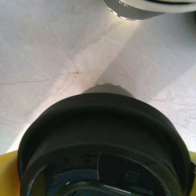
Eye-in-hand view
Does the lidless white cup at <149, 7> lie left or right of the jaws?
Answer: right
